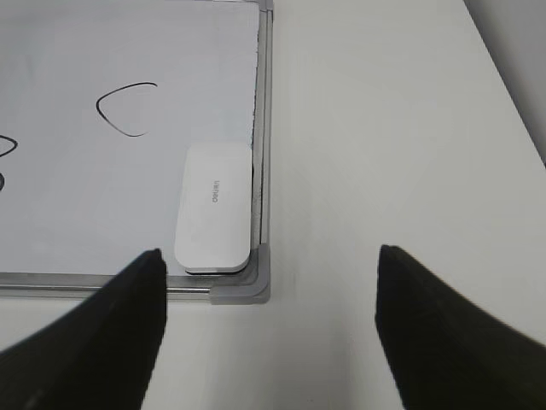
The lateral move that lines the hand up with the eraser @ (214,207) is 47 mm left.
Lining the jaws up with the blackboard @ (241,293) requires a translation of 22 mm left and 144 mm down.
Along the tool axis, the blackboard @ (241,293) sits beyond the tool tip by 175 mm.
